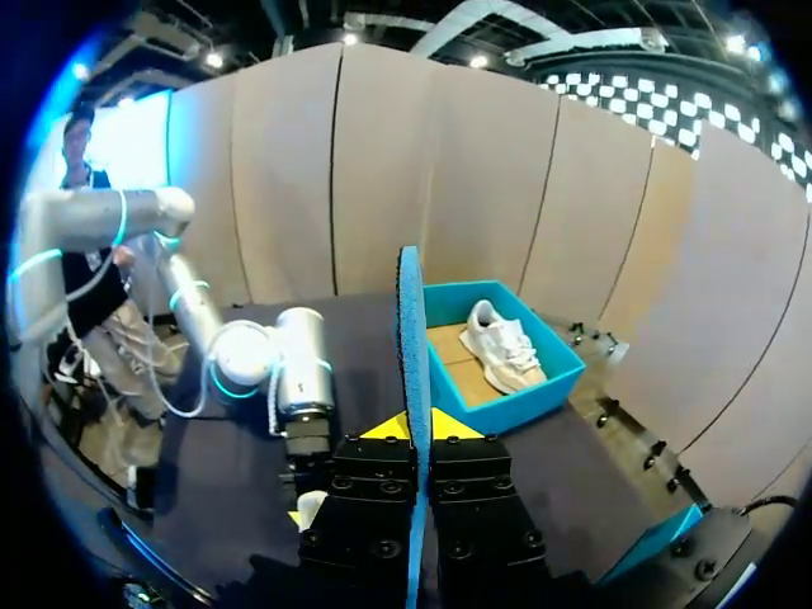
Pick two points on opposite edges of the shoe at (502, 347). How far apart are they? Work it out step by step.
Actual span ~ 11.7 cm
Edges: (481, 361), (523, 334)
Span in the image = sqrt((523 - 481)**2 + (361 - 334)**2) = 50 px
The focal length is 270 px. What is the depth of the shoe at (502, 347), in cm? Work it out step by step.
Distance = focal length * actual span / span in the image = 270 * 11.7 / 50 = 63.2 cm
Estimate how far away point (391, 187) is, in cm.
150.3
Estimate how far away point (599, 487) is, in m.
0.373
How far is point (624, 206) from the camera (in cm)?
149.5
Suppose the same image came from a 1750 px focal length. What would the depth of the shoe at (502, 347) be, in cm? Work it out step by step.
Distance = focal length * actual span / span in the image = 1750 * 11.7 / 50 = 409.5 cm
